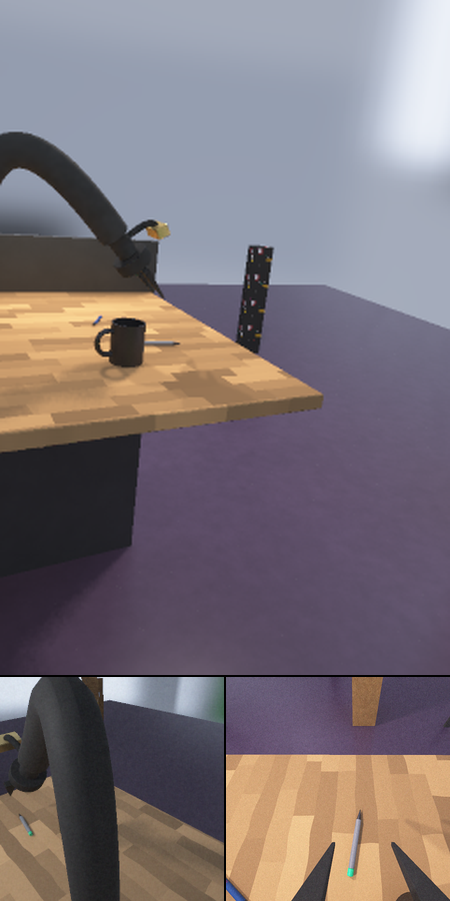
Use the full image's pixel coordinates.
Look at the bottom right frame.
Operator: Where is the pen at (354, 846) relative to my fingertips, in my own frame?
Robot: Estimate: 0.7 cm to the left, 6.8 cm down and 7.8 cm forward.
